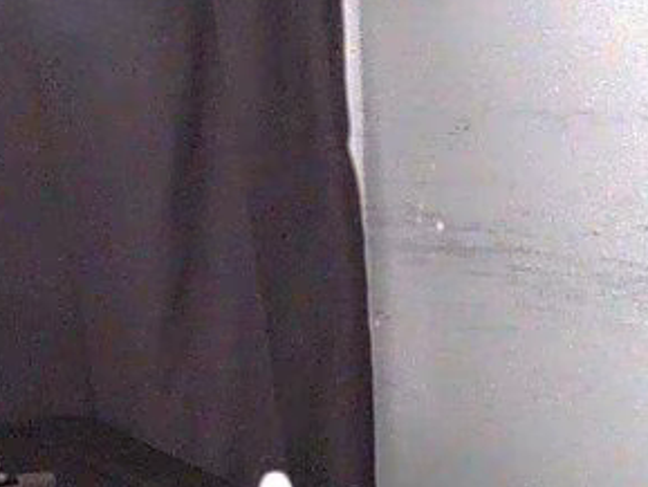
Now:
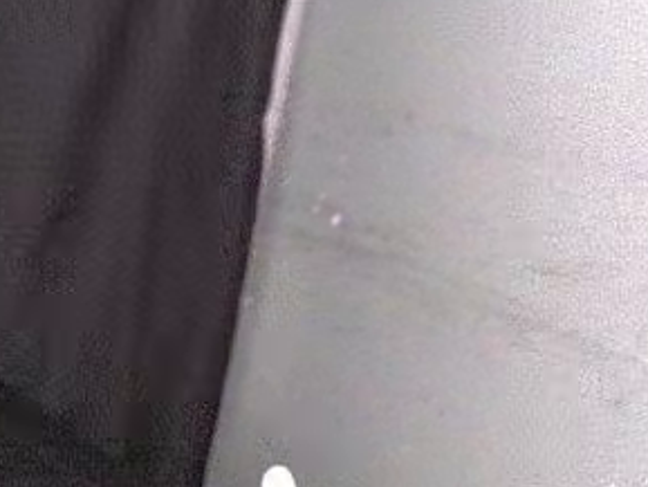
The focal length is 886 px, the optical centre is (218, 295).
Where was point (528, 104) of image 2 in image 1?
[597, 69]
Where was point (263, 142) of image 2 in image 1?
[353, 170]
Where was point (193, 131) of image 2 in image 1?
[283, 176]
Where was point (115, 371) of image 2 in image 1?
[265, 415]
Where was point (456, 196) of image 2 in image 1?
[550, 175]
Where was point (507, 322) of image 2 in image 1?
[633, 286]
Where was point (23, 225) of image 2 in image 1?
[148, 302]
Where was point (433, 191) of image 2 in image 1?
[527, 176]
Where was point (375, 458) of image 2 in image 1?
[537, 448]
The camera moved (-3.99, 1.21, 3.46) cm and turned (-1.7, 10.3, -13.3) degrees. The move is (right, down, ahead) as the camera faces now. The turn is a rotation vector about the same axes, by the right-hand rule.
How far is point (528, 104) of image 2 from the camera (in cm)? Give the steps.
Match in image 1: (597, 69)
Lens distortion: small
With the camera's turn undone = (597, 69) rotated by (1.7, -10.3, 13.3) degrees = (465, 126)
Parallax in x = 465 - 528 = -63 px
Pixels from centre = 465 - 218 = 247 px
Depth = (focal length * move right - pixels from centre * move ahead) / parallax = (886 * (-3.99) - 247 * 3.46) / (-63) = (-3535.14 - 854.62) / (-63) = -4389.76 / (-63) = 69.7 cm
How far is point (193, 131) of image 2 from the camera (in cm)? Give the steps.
Match in image 1: (283, 176)
Lens distortion: small
With the camera's turn undone = (283, 176) rotated by (1.7, -10.3, 13.3) degrees = (154, 149)
Parallax in x = 154 - 193 = -39 px
Pixels from centre = 154 - 218 = -64 px
Depth = (focal length * move right - pixels from centre * move ahead) / parallax = (886 * (-3.99) - (-64) * 3.46) / (-39) = (-3535.14 - (-221.44)) / (-39) = -3313.7 / (-39) = 85.0 cm
